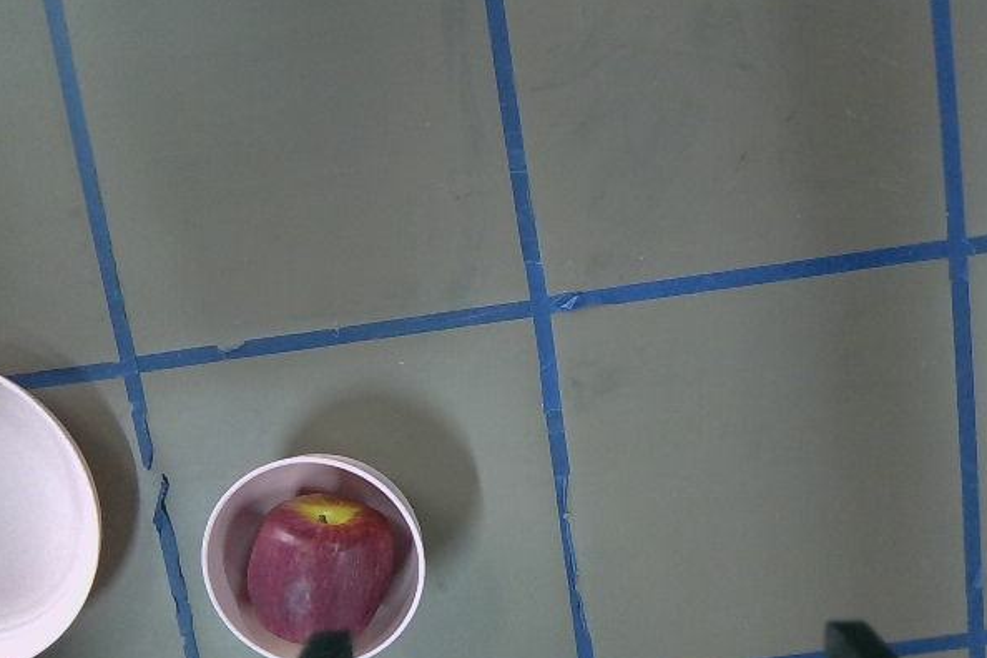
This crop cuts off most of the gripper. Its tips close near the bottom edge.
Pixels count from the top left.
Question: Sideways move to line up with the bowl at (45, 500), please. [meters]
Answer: 0.304 meters to the left.

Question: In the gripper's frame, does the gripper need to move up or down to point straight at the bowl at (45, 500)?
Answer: Down.

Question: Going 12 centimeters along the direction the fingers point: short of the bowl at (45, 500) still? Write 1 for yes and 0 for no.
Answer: 1

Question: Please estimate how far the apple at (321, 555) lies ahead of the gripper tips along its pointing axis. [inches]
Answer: About 9.4 inches.

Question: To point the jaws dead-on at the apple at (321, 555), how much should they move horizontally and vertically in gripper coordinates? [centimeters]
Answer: 12.2 centimeters to the left, then 6.7 centimeters down.

